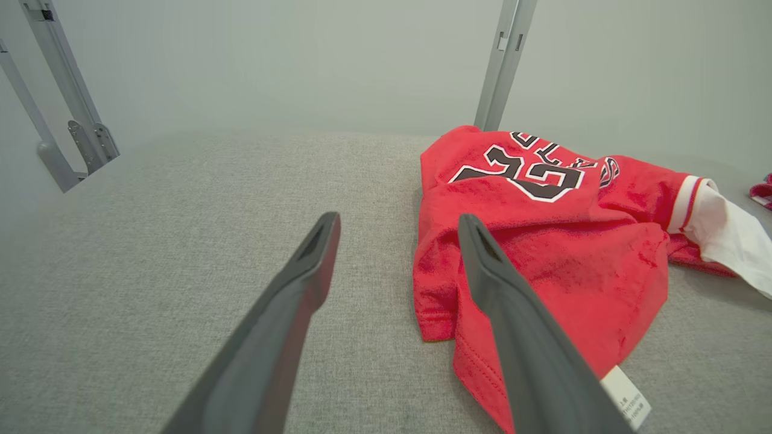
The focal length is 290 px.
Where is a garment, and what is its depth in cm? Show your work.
Location: (591, 219)
Edge pixels: (513, 132), (630, 351)
Size in the image = √((630 − 513)² + (351 − 132)²) = 248 px
Physical size ≈ 19.7 cm
Distance from the camera = focal length × physical size ÷ size in the image = 290 × 19.7 ÷ 248 = 23.0 cm
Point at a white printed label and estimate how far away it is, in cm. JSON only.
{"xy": [634, 405], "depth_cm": 17.0}
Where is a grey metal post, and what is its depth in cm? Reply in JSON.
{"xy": [497, 103], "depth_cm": 74.7}
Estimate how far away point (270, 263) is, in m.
0.230
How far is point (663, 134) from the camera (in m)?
0.794
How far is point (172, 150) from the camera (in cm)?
38.2
